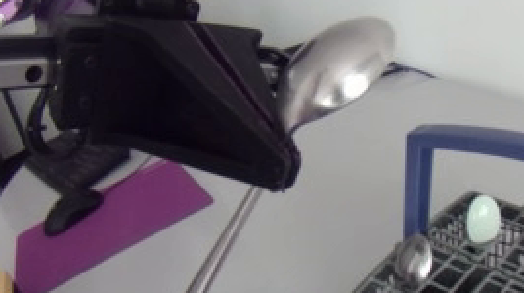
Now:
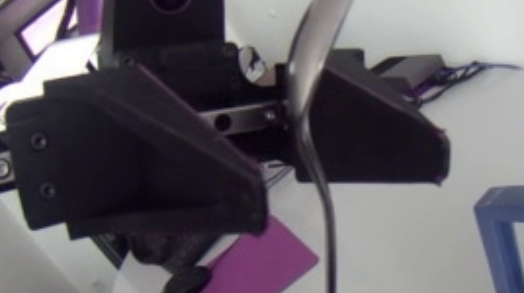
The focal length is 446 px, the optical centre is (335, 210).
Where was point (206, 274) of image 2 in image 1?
[97, 198]
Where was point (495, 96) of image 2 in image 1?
[405, 97]
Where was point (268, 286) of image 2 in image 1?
[160, 217]
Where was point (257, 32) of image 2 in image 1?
out of view
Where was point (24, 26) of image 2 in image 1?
out of view
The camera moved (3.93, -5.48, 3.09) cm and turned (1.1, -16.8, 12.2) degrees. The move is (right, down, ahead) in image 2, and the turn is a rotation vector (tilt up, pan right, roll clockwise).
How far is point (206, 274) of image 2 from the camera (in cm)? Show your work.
Same point in image 1: (97, 198)
Lens distortion: too large to triangulate
Depth by eye ≈ 76.9 cm
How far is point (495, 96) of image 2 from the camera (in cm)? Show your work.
Same point in image 1: (405, 97)
Lens distortion: too large to triangulate
Depth by eye ≈ 78.0 cm
